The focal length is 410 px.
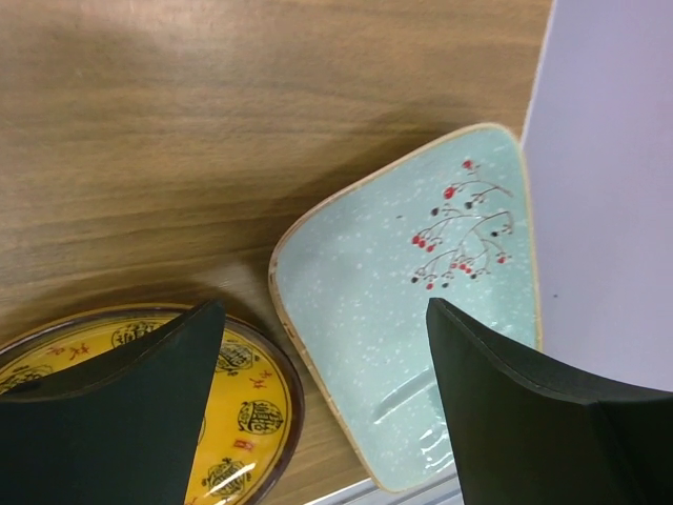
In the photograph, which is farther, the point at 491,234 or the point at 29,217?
the point at 491,234

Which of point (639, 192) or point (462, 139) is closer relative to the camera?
point (462, 139)

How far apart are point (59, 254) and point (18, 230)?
0.01m

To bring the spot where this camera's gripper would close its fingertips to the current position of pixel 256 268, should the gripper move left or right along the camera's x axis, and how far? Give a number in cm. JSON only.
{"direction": "left", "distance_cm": 3.1}

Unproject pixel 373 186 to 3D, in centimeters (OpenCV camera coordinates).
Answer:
(1.4, -2.7, 16.6)

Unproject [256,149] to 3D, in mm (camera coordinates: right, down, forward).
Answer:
(-33, -42, 164)

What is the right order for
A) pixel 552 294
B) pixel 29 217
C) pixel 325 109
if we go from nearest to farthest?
pixel 29 217 < pixel 325 109 < pixel 552 294

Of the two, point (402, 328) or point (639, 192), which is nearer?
point (402, 328)

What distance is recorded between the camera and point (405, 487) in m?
0.26

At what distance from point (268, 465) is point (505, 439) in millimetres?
172

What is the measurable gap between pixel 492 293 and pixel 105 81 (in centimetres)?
21.8

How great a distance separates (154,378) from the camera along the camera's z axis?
3.71 inches

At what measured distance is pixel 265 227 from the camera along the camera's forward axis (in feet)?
0.59

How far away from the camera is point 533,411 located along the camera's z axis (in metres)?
0.07

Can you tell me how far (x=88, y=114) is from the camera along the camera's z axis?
135 mm

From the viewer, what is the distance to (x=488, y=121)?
211 mm

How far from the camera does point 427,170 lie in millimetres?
186

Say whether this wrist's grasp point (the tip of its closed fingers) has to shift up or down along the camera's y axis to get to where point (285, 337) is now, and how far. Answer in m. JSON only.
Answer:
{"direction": "down", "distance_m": 0.022}

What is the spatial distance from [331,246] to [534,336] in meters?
0.16

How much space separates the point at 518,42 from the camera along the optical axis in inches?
7.90

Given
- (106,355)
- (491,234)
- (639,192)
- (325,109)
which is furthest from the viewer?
(639,192)

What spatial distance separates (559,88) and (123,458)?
0.837ft

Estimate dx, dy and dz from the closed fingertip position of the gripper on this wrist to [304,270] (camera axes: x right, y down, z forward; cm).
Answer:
(-0.9, -1.3, 2.8)

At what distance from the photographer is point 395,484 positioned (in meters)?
0.26

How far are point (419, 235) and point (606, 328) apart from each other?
188 millimetres

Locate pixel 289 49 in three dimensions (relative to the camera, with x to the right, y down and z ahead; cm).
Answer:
(-1.9, -7.8, 15.5)

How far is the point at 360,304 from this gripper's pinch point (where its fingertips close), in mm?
59
